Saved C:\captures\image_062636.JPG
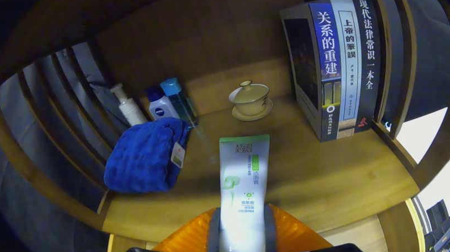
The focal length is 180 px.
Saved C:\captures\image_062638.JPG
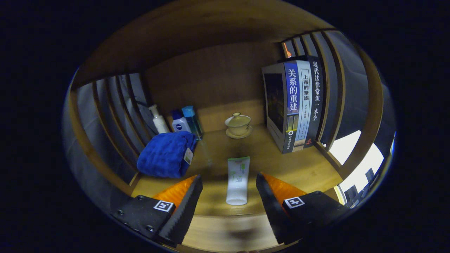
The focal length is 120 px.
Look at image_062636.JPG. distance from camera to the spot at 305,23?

Around 17.6 centimetres.

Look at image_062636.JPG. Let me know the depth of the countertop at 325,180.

About 21.5 centimetres.

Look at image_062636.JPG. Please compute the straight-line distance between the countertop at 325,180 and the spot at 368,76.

Roughly 18.3 centimetres in a straight line.

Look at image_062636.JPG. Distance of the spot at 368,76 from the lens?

Roughly 18.7 centimetres from the viewpoint.

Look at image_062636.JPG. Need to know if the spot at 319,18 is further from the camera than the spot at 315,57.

No.

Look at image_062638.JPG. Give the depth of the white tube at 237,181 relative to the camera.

Around 20.3 centimetres.

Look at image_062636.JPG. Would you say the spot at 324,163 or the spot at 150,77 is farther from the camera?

The spot at 150,77, by depth.

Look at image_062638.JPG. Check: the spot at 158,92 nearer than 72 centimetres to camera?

Yes.

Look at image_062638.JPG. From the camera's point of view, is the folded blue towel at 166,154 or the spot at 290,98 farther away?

Probably the folded blue towel at 166,154.

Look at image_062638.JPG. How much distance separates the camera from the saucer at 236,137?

Approximately 38.7 centimetres.

